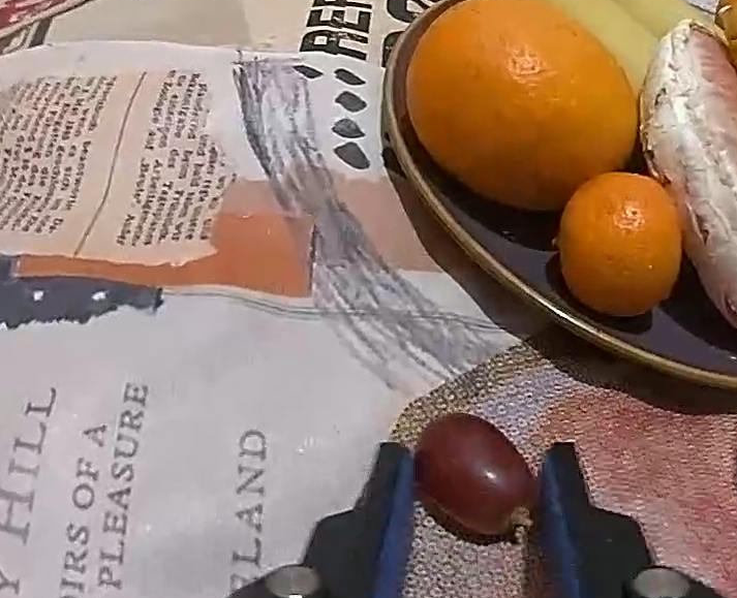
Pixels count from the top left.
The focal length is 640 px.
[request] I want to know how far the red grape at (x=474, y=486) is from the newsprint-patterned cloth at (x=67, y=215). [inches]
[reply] 5.0 inches.
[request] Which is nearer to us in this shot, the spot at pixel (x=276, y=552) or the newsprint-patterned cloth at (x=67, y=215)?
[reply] The spot at pixel (x=276, y=552).
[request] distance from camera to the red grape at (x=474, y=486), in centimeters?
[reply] 11.2 centimeters.
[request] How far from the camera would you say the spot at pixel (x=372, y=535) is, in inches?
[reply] 3.6 inches.
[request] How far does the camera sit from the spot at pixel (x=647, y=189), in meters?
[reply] 0.132 meters.
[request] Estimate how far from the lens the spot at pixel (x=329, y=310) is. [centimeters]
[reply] 14.8 centimeters.
